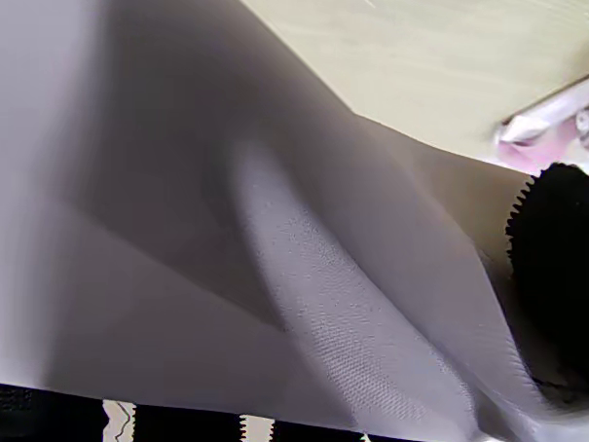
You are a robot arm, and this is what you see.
Q1. At what distance from the camera does pixel (300, 14) appear? Give it in metres. Digits only.
A1. 0.275

Q2. From pixel (518, 386), how far is pixel (372, 377)? Give it in metres. Digits only.
A2. 0.024

Q3. Out of pixel (472, 424) and pixel (441, 8), which one is the farther away?
A3. pixel (441, 8)

Q4. I want the one farther from the camera, pixel (518, 386) or pixel (336, 13).
A4. pixel (336, 13)

Q5. what depth is pixel (255, 5) at
Give it in metres. Digits only.
A5. 0.263

Q6. Any idea how far pixel (472, 424) is from pixel (336, 13)? Give it in metres. Digits only.
A6. 0.232

